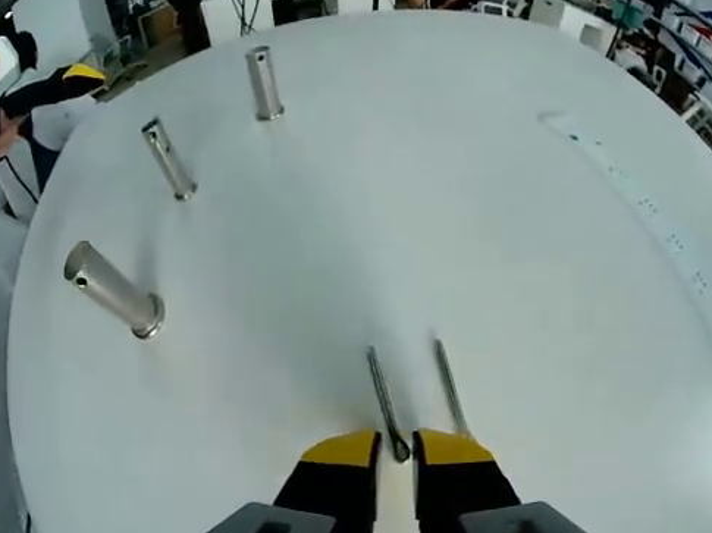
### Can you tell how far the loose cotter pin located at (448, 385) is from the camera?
12.5 centimetres.

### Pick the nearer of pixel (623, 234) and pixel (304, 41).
Pixel (623, 234).

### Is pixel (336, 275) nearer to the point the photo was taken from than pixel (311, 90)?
Yes.

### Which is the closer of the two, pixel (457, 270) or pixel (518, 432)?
Pixel (518, 432).

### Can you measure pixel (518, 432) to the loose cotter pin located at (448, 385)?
4.1 centimetres.

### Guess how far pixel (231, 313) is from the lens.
14.8 centimetres.

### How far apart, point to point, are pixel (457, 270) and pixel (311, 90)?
22.2 centimetres.

